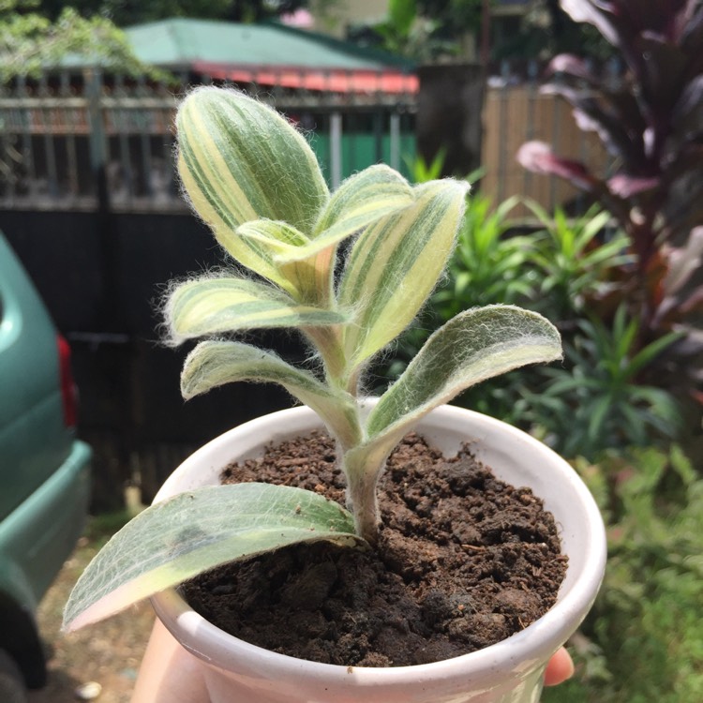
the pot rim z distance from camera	205mm
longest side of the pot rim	90mm
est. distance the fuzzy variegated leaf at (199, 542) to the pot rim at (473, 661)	60mm
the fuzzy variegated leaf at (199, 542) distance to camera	218mm
